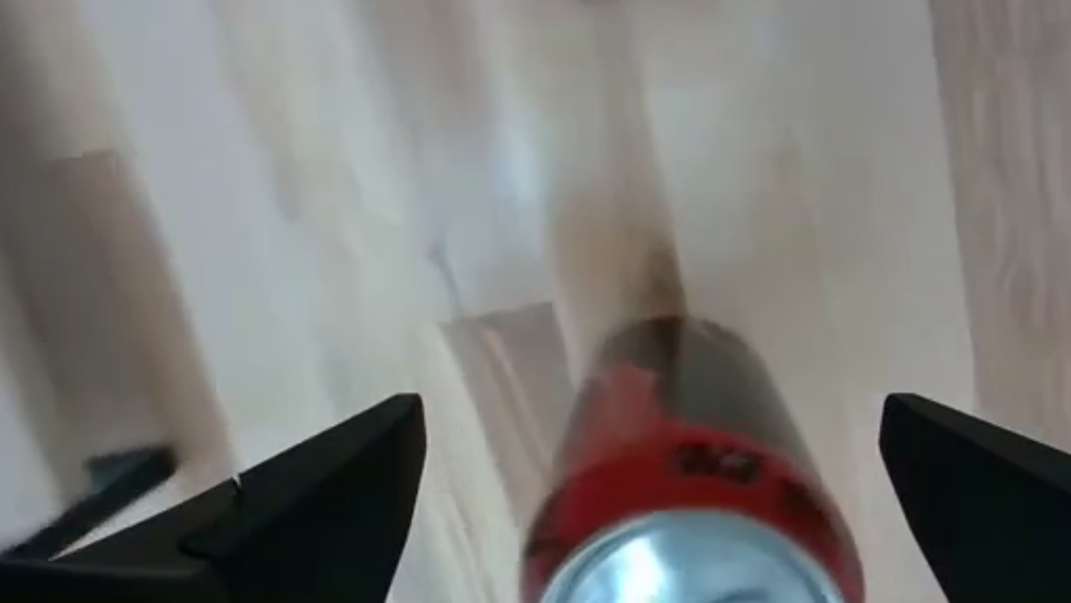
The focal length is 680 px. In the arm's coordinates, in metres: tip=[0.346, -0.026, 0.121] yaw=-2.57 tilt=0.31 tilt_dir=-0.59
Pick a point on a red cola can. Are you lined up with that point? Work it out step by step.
Red cola can: at (691, 564)
Spot straight below the gripper: (668, 351)
Error right in the picture ≈ 0.006 m
Error up in the picture ≈ -0.018 m
Picture right, in the arm's axes = (cos(yaw), sin(yaw)) = (cos(-2.57), sin(-2.57)) = (-0.841, -0.541)
Picture up, in the arm's axes = (-sin(yaw), cos(yaw)) = (0.541, -0.841)
Move = error right · picture right + error up · picture up = 0.006 · (-0.841, -0.541) + (-0.018) · (0.541, -0.841) = (-0.015, 0.012) m
Target = tip + move = (0.346, -0.026) + (-0.015, 0.012) = (0.331, -0.014) m
Length of the move = √((-0.015)² + 0.012²) = 0.019 m
Lined up (within 0.02 m)? 0.019 < 0.02, so yes
